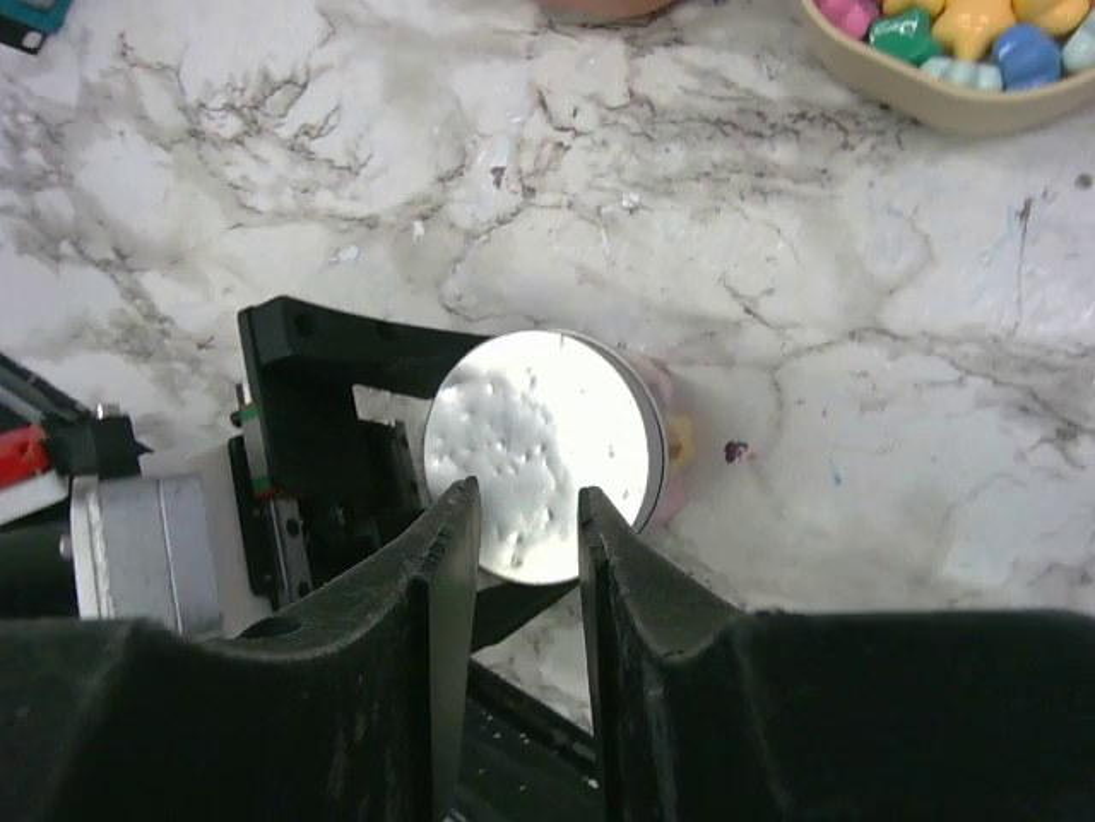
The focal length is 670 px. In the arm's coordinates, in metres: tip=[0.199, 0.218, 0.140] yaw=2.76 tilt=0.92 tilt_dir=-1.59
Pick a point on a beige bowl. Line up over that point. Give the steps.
Beige bowl: pixel (955, 110)
Spot straight below the gripper: (619, 472)
Offset right in the image ≈ 0.093 m
Offset up in the image ≈ 0.104 m
Image right, in the arm's axes = (cos(yaw), sin(yaw)) = (cos(2.76), sin(2.76)) = (-0.928, 0.372)
Image up, in the arm's axes = (-sin(yaw), cos(yaw)) = (-0.372, -0.928)
Move = offset right × image right + offset up × image up = 0.093 × (-0.928, 0.372) + 0.104 × (-0.372, -0.928) = (-0.125, -0.062) m
Goal = tip + move = (0.199, 0.218) + (-0.125, -0.062) = (0.074, 0.156) m
Length of the move = √((-0.125)² + (-0.062)²) = 0.140 m
Lined up to begin with (within 0.02 m)? 0.140 ≥ 0.02, so no
